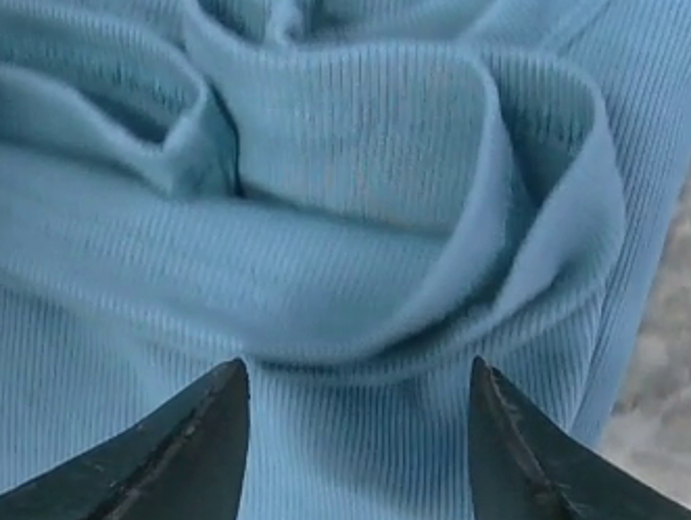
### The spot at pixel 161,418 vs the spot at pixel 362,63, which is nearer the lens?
The spot at pixel 161,418.

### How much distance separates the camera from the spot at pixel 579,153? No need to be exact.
15 centimetres.

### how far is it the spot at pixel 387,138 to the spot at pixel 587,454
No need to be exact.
8 centimetres.

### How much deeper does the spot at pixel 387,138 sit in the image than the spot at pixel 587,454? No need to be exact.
6 centimetres.

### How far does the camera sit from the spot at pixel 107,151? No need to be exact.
17 centimetres.

